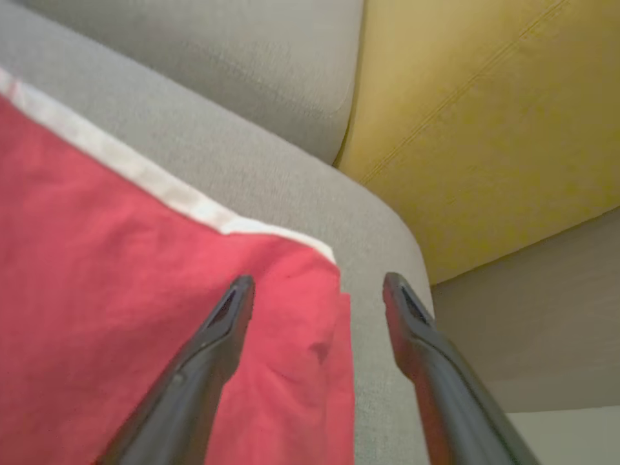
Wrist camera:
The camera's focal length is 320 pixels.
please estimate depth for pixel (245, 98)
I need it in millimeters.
Roughly 388 millimeters.
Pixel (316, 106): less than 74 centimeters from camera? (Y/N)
Y
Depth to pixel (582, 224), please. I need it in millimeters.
Its depth is about 427 millimeters.
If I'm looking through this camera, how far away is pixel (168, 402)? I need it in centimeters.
Close to 6.1 centimeters.
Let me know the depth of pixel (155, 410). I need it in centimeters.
Somewhere near 5.8 centimeters.
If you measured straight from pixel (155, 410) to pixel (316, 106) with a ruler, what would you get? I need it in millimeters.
Somewhere around 416 millimeters.
